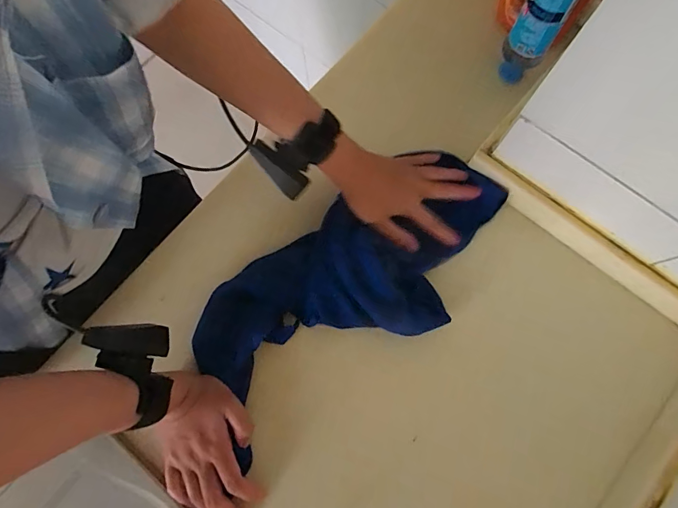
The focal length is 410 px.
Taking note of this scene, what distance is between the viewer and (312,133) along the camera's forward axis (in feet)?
1.261

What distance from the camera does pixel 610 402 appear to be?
423 mm

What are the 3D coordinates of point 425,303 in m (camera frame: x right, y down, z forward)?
(0.093, 0.054, 0.441)

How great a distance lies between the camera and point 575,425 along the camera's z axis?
0.424m

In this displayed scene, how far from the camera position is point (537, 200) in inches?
17.68

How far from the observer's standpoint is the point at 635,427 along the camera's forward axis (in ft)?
1.331

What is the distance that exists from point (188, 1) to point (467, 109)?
49.3cm

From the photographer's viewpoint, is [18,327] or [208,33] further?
[18,327]

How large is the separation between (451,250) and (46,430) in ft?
1.268

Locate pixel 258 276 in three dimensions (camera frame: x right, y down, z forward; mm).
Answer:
(-85, 23, 431)

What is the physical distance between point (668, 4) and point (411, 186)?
0.798 feet

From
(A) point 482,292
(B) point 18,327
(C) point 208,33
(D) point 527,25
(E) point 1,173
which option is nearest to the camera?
(E) point 1,173

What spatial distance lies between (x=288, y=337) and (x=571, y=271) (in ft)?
1.076

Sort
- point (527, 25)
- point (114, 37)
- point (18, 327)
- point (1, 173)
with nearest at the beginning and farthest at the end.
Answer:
point (1, 173) < point (114, 37) < point (18, 327) < point (527, 25)

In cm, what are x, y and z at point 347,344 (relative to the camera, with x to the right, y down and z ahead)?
(1.1, 10.8, 48.8)

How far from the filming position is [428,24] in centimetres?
65.1

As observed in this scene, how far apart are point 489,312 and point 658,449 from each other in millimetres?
198

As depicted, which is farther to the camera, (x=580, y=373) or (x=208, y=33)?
(x=580, y=373)

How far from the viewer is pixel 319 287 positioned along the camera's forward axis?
43.0 cm

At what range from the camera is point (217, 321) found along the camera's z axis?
1.396 ft

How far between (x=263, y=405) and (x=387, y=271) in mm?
196

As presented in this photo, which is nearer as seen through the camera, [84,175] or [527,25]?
[84,175]

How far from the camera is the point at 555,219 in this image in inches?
17.83
